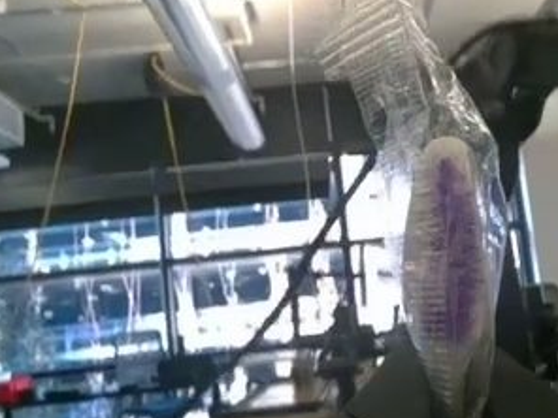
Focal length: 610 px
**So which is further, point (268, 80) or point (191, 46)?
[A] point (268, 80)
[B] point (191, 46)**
A

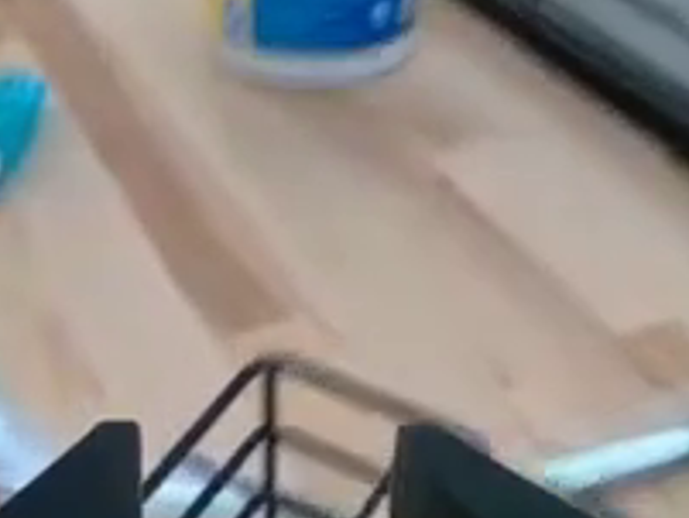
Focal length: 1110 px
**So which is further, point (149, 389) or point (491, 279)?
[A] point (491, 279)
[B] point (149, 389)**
A

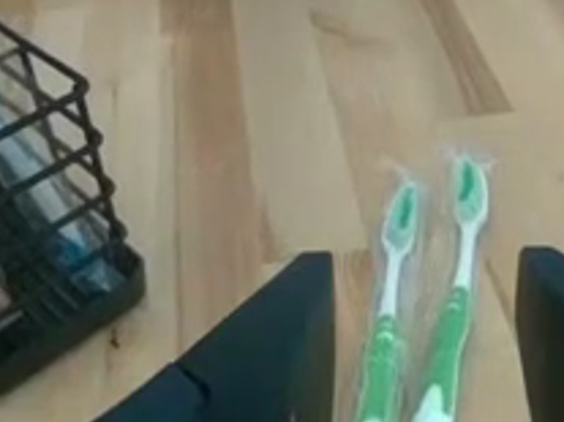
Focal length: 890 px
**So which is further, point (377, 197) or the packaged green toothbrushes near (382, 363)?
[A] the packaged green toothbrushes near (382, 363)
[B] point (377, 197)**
B

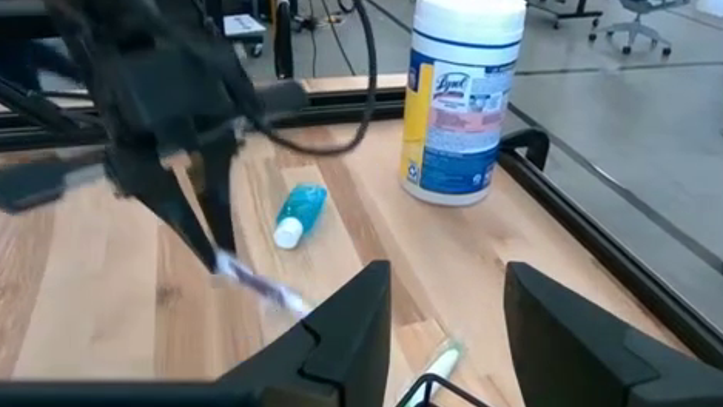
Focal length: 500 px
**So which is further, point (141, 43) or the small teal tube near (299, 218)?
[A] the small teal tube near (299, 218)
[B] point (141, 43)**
A

